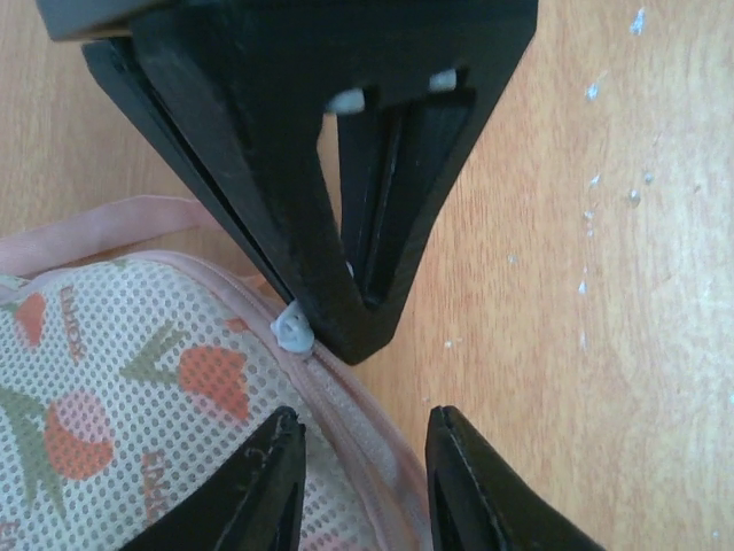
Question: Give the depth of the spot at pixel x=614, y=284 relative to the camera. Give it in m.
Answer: 0.156 meters

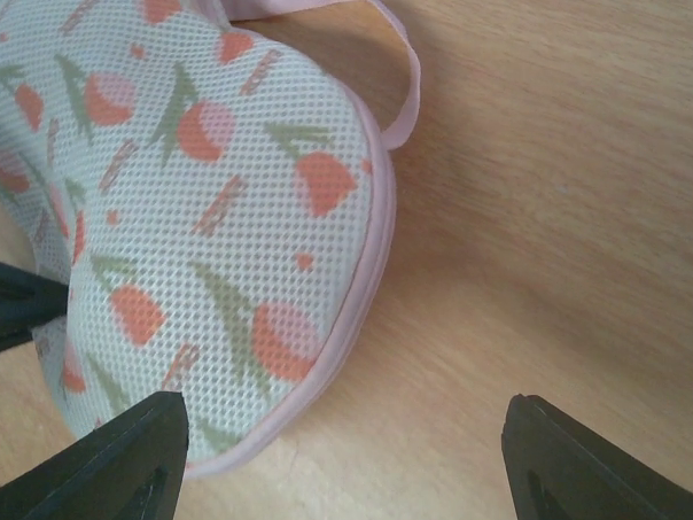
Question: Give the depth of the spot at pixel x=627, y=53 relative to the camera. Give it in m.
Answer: 0.159 meters

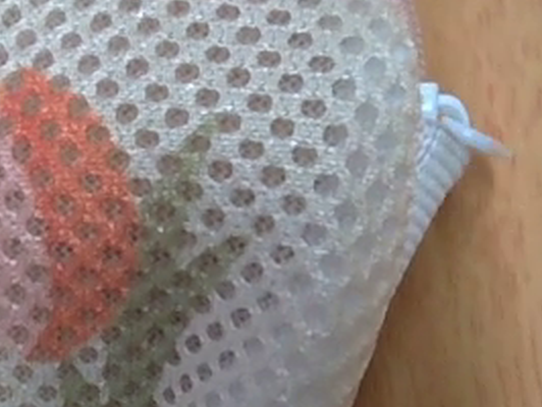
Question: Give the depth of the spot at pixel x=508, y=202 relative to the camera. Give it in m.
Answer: 0.110 meters

